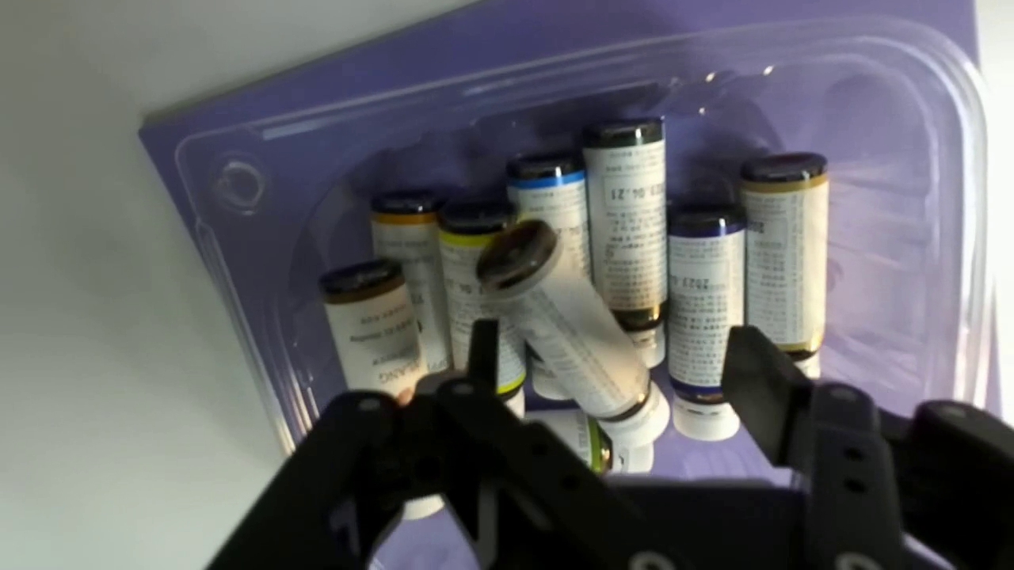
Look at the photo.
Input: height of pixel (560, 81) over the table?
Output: 0.0 cm.
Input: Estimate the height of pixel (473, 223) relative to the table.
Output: 3.5 cm.
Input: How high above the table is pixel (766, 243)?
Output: 2.3 cm.
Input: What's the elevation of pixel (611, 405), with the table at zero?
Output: 4.3 cm.
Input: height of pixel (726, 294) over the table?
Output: 2.5 cm.
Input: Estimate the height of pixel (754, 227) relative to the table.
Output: 2.1 cm.
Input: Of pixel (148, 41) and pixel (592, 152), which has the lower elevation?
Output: Pixel (148, 41).
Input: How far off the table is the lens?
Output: 19.3 cm.
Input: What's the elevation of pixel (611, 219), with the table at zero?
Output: 2.5 cm.
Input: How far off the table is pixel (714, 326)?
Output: 2.5 cm.
